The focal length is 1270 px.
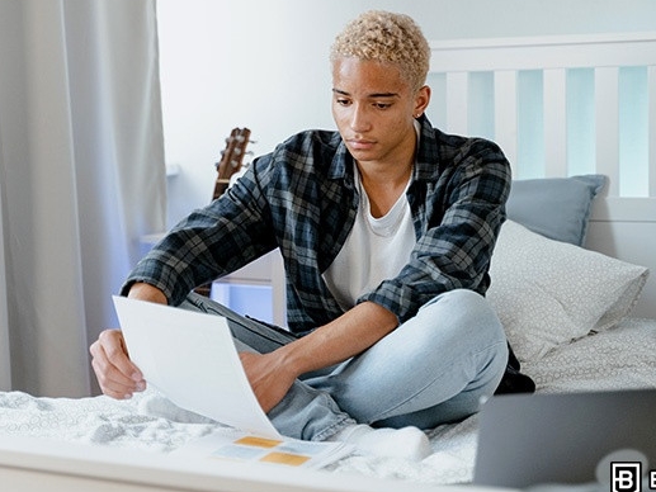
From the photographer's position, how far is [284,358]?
1792 mm

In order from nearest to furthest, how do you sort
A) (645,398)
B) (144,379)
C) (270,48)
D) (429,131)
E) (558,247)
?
(645,398), (144,379), (429,131), (558,247), (270,48)

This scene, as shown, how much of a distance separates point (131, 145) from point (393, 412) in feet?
4.81

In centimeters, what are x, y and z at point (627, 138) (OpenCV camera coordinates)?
(71, -25, 301)

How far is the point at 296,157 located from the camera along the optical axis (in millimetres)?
2113

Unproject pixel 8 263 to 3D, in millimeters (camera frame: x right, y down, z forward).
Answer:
(-689, 37, 2743)

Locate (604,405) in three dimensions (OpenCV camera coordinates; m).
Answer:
(0.18, 0.11, 0.85)

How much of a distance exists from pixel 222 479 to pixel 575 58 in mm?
2210

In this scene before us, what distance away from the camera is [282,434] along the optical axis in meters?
1.77

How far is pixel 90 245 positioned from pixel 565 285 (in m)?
1.11

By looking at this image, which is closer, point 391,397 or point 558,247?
point 391,397

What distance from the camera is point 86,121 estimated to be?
2.96 m

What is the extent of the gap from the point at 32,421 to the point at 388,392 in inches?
19.7

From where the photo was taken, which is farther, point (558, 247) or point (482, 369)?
point (558, 247)

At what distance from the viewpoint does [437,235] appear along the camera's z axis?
1934 millimetres

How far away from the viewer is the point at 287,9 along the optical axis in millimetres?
3363

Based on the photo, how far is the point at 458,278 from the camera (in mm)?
1893

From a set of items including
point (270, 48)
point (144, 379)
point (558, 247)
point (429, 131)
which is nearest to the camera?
point (144, 379)

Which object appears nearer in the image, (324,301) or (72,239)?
(324,301)

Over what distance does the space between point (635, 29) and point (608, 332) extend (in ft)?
2.68

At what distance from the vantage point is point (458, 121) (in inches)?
122

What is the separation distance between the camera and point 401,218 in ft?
6.82

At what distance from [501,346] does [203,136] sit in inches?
71.7
